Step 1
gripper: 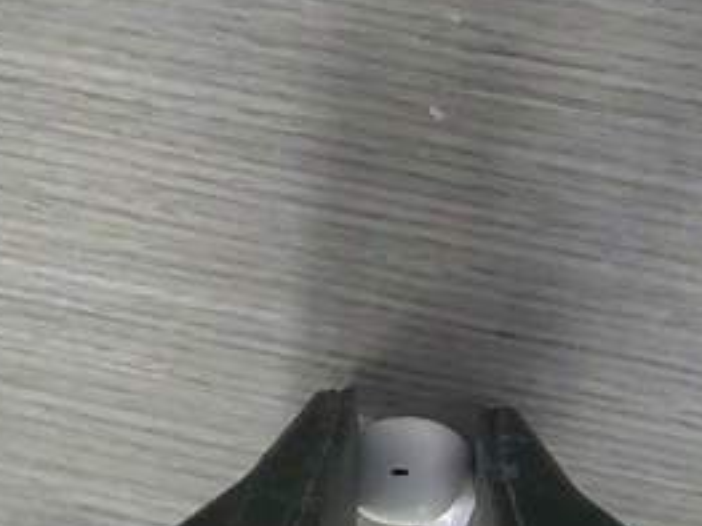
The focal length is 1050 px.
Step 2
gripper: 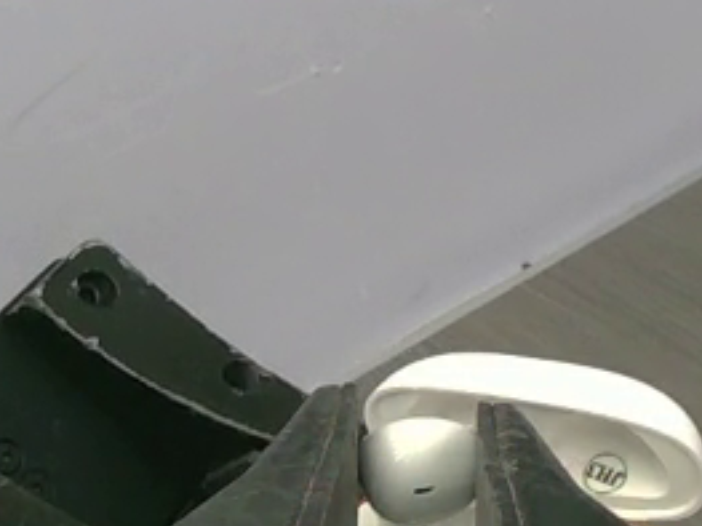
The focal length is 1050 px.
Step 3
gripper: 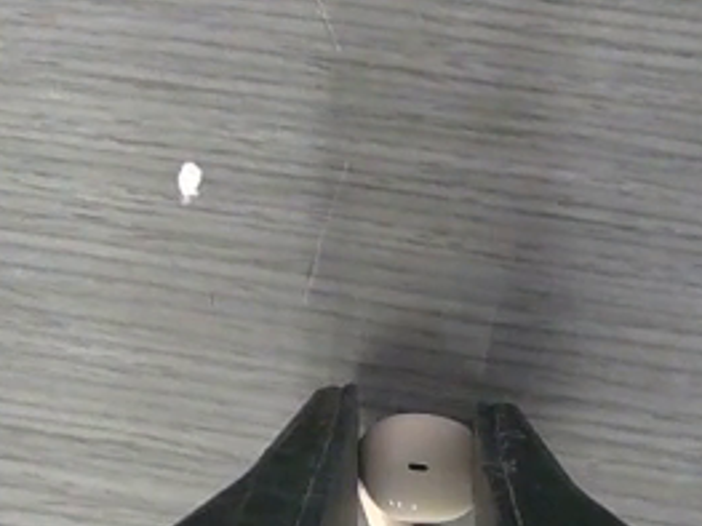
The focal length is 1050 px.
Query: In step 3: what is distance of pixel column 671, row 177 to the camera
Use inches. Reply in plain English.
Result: Maybe 5.3 in.
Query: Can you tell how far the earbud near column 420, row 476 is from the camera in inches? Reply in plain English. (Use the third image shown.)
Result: The camera is 5.6 in from the earbud near column 420, row 476.
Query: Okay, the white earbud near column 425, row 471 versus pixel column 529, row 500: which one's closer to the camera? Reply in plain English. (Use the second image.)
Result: Pixel column 529, row 500 is in front.
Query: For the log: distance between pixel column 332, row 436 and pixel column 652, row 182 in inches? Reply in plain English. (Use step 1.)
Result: 2.1 in or so.
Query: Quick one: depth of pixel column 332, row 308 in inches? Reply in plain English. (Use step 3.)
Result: Approximately 5.9 in.
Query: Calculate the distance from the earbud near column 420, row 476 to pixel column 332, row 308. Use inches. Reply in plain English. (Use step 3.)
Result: About 1.1 in.
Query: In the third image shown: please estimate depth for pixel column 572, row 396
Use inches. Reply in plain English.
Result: Looks like 5.7 in.
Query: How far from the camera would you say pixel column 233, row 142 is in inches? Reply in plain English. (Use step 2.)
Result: Depth: 25.5 in.
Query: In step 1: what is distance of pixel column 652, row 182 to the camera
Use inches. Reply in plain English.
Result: It's about 5.4 in away.
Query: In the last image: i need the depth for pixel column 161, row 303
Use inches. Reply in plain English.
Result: Maybe 6.1 in.
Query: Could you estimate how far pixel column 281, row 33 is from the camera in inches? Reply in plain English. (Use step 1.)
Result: Estimated at 5.5 in.
